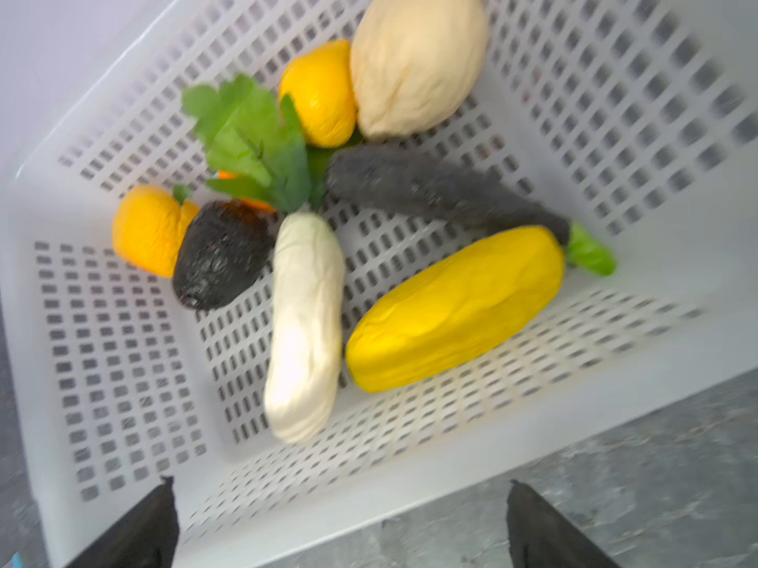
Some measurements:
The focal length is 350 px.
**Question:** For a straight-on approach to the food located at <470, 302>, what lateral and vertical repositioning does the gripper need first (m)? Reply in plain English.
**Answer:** Correction is 0.064m to the right and 0.010m up.

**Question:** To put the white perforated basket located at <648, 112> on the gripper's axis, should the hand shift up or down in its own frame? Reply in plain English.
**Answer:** Go up.

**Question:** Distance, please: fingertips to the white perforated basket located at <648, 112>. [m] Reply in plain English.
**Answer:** Roughly 0.175m.

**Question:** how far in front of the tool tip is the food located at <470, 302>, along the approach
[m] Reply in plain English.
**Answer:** About 0.090m.

